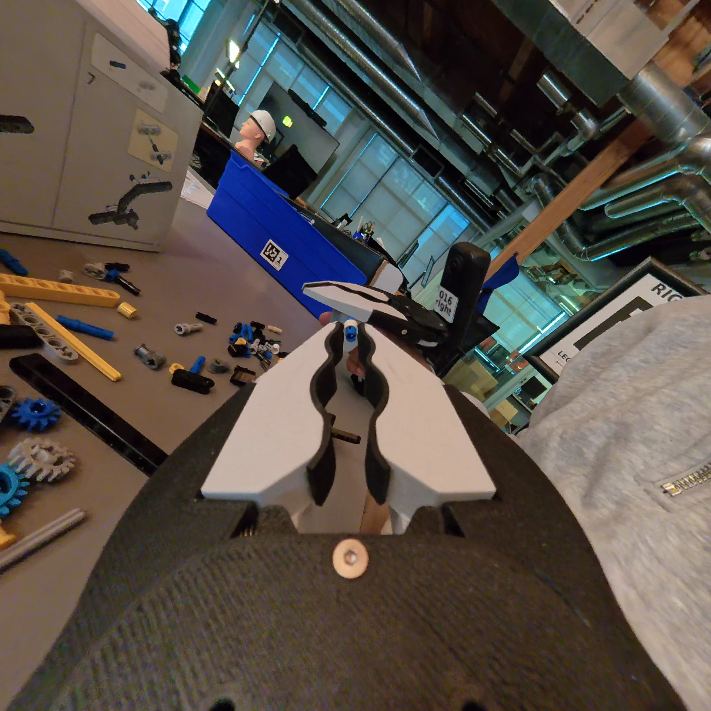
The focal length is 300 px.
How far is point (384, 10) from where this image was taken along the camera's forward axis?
388.7 centimetres

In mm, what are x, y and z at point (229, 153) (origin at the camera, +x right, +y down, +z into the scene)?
(-954, -1532, 2262)

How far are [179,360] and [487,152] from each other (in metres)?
5.002

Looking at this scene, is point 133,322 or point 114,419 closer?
point 114,419

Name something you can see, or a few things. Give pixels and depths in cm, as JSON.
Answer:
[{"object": "small blue-and-white peg", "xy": [350, 333], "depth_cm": 14.2}]

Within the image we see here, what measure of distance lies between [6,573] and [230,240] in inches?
18.27

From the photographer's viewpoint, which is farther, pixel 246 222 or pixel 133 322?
pixel 246 222

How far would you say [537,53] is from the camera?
107.38 inches

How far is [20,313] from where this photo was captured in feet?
0.463

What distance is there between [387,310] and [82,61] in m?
0.250

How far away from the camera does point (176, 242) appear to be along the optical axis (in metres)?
0.327

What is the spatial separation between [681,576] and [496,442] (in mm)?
178

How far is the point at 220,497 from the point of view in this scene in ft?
0.209

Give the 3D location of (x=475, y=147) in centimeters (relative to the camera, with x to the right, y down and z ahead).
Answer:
(166.4, -288.3, 414.3)

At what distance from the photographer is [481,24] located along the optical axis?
2.995 metres

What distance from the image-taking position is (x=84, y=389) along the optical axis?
131 mm

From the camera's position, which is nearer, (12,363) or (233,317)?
(12,363)

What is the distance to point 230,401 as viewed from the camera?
88 mm
